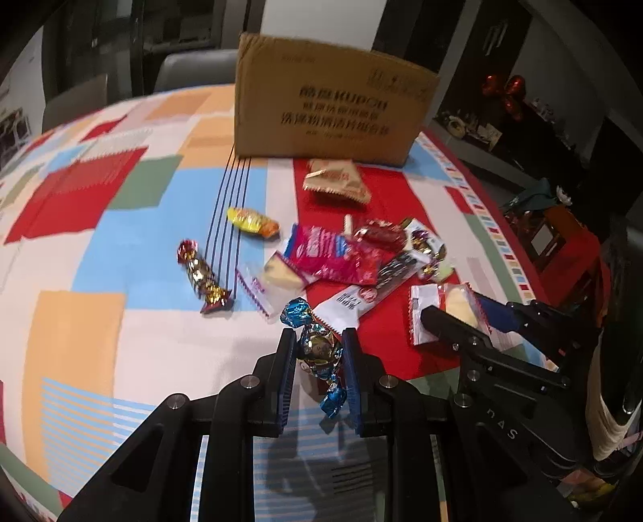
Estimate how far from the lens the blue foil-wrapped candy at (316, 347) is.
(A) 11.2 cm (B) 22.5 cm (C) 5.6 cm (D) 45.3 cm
A

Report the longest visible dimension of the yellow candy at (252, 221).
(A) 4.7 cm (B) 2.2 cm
A

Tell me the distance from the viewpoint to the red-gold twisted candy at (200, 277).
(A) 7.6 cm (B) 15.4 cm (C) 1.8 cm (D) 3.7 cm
B

